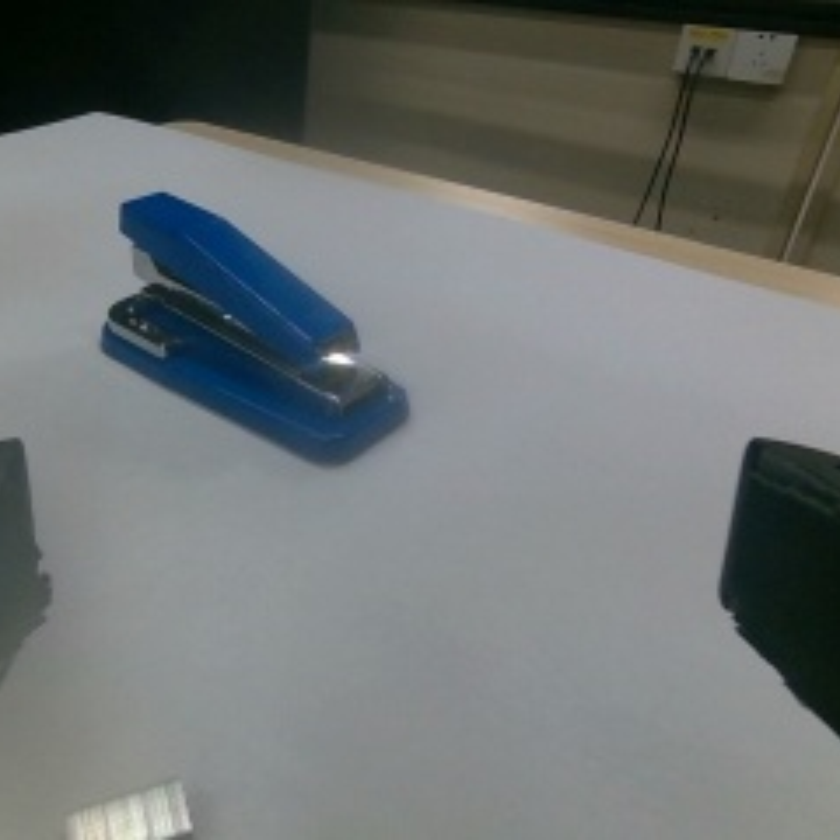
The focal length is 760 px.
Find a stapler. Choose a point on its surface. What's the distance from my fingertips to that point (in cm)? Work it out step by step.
Where the fingertips would meet: at (370, 463), depth ≈ 11.2 cm
Stapler: at (232, 334), depth ≈ 28.8 cm
Forward = object depth − fingertip depth = 28.8 − 11.2 = 17.6 cm
Right of the fingertips ≈ -3.8 cm
Down from the fingertips ≈ -3.9 cm
Distance = √(forward² + right² + down²) = √(17.6² + (-3.8)² + (-3.9)²) = 18.4 cm
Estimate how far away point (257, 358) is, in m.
0.28
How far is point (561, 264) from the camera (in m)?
0.40
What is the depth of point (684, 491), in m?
0.25
